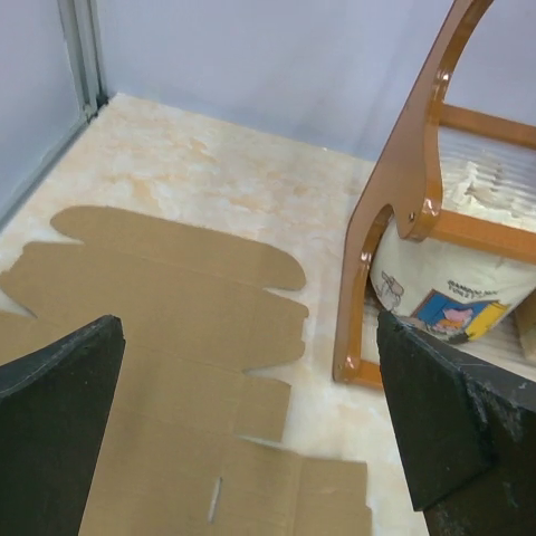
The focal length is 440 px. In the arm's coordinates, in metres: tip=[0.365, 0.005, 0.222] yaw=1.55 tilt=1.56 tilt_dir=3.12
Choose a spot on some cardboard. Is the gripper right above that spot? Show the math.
Cardboard: pixel (183, 469)
Spot straight below the gripper: (205, 478)
Error right in the image: about -0.016 m
Error up in the image: about 0.006 m
Image right, in the arm's axes = (cos(yaw), sin(yaw)) = (cos(1.55), sin(1.55)) = (0.021, 1.000)
Image up, in the arm's axes = (-sin(yaw), cos(yaw)) = (-1.000, 0.021)
Move = error right * image right + error up * image up = -0.016 * (0.021, 1.000) + 0.006 * (-1.000, 0.021) = (-0.006, -0.016) m
Goal = tip + move = (0.365, 0.005) + (-0.006, -0.016) = (0.359, -0.011) m
Distance to move = sqrt((-0.006)^2 + (-0.016)^2) = 0.017 m
Lined up (within 0.02 m)? 0.017 < 0.02, so yes
